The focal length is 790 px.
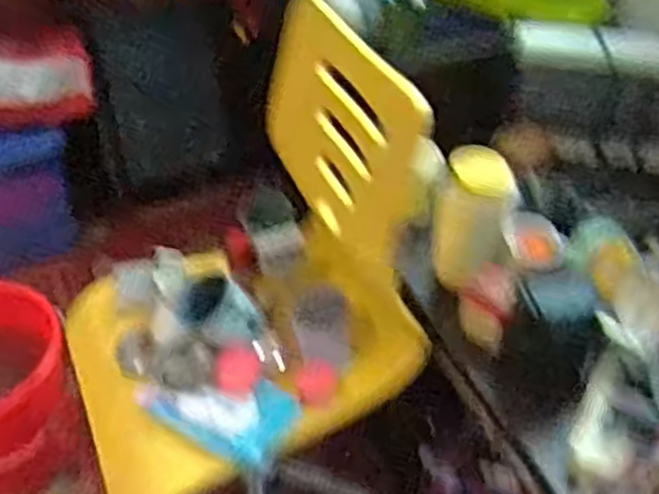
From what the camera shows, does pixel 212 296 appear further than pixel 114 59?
No

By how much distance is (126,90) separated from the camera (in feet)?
6.635

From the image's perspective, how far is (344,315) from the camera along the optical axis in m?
1.124

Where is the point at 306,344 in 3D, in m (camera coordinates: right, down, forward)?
(-0.033, 0.137, 1.133)

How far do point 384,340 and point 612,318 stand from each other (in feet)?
0.994

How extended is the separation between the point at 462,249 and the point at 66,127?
1294 millimetres

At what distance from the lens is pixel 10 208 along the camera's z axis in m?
2.127

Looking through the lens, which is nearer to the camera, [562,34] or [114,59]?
[562,34]

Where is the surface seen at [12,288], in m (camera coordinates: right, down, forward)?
(-0.630, 0.081, 1.583)

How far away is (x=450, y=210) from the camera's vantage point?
1150mm

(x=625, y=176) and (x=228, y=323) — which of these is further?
(x=625, y=176)

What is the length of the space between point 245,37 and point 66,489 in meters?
1.065

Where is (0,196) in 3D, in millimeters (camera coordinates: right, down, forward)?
(-871, -134, 2093)

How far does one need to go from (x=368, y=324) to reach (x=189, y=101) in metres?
1.170

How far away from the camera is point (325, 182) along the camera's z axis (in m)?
1.126

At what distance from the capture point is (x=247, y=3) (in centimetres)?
186.5

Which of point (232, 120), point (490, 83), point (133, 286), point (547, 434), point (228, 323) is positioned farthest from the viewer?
point (232, 120)

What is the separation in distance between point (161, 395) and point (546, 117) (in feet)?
2.640

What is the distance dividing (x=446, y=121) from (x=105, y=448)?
0.788 m

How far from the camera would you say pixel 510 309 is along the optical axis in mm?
1068

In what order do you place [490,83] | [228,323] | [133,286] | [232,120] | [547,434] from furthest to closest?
[232,120] > [490,83] > [133,286] > [228,323] > [547,434]

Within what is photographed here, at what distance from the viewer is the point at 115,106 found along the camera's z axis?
2040 mm

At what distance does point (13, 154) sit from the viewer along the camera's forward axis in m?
2.048
